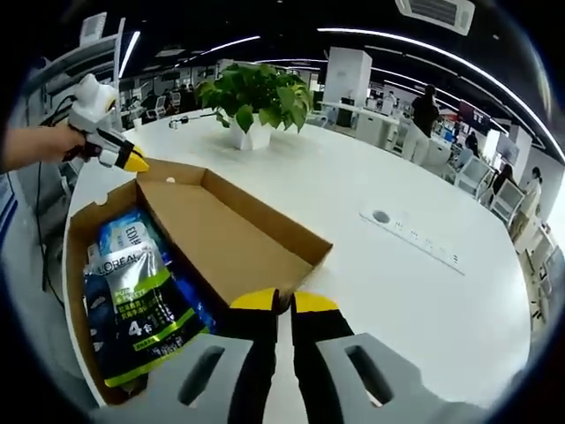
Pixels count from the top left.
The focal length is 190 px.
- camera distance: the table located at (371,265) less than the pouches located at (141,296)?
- nope
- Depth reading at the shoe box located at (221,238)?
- The camera is 8.1 inches from the shoe box located at (221,238).
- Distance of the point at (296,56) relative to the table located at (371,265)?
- Around 268.6 inches.
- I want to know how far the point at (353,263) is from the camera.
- The camera is 10.3 inches from the point at (353,263).
